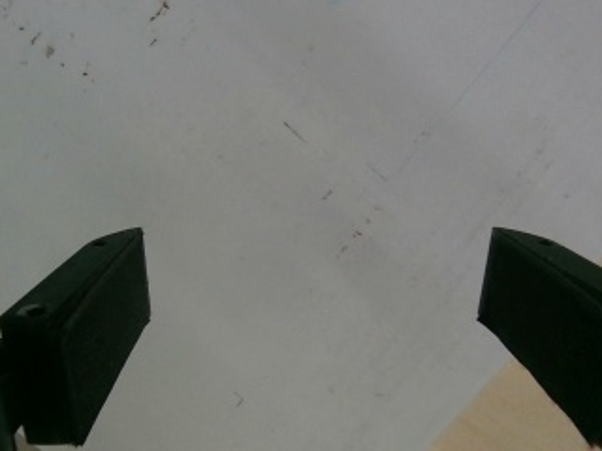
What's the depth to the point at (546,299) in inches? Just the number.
3.2
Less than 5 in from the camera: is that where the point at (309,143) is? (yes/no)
No
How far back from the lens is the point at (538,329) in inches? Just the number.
3.3
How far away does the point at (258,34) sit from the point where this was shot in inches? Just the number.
8.7
